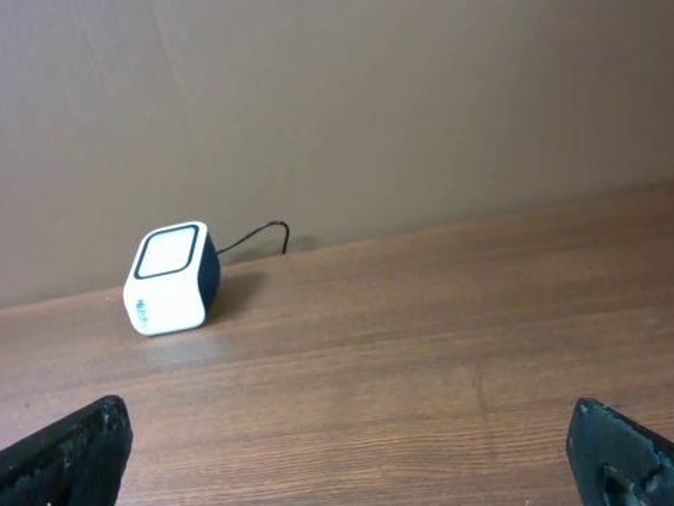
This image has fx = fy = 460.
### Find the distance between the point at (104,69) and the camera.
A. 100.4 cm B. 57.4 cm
B. 57.4 cm

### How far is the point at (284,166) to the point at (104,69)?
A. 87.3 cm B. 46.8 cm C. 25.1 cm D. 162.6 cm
C. 25.1 cm

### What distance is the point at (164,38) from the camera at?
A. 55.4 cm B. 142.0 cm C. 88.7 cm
A. 55.4 cm

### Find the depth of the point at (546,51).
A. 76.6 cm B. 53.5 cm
B. 53.5 cm

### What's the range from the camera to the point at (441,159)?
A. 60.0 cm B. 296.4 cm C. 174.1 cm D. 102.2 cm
A. 60.0 cm

